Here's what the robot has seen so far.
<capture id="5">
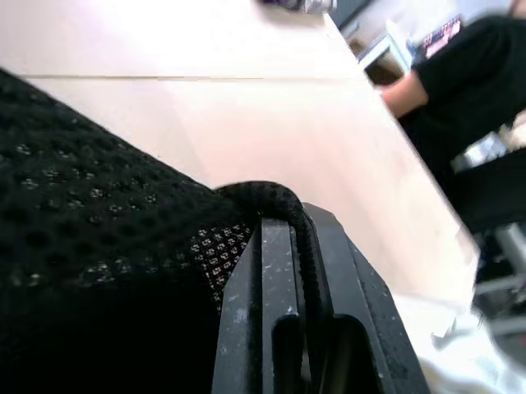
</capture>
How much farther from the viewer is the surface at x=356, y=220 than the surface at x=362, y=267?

roughly 26.5 centimeters

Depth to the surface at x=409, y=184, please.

roughly 47.7 centimeters

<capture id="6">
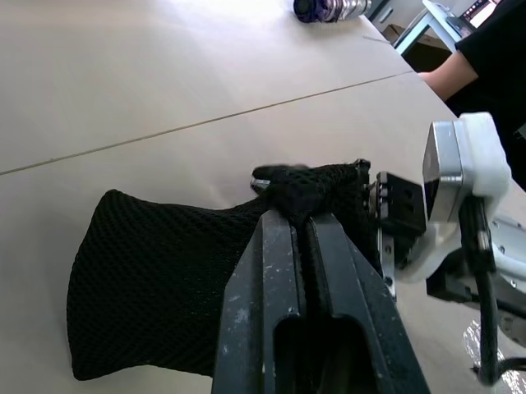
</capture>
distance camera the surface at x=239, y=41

roughly 35.8 centimeters

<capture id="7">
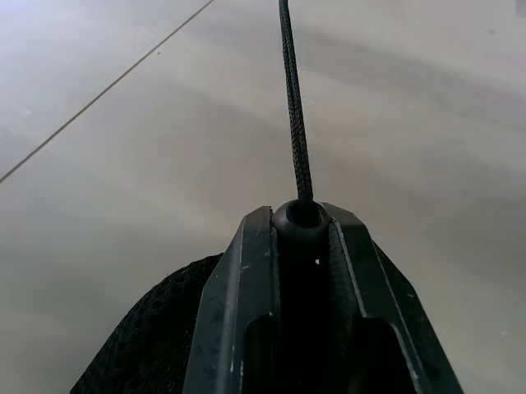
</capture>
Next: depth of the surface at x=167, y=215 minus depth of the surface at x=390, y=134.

roughly -4.8 centimeters

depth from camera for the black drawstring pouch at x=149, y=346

roughly 8.3 centimeters

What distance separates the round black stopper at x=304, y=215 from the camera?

roughly 8.6 centimeters

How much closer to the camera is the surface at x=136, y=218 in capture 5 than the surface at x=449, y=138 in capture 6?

7.0 centimeters

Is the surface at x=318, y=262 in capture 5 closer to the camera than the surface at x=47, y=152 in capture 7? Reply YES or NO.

YES

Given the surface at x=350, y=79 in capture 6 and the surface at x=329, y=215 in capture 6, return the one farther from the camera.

the surface at x=350, y=79 in capture 6

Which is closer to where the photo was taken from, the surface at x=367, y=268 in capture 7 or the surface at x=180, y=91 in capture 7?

the surface at x=367, y=268 in capture 7

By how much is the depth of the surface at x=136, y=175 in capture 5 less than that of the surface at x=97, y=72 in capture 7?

12.3 centimeters

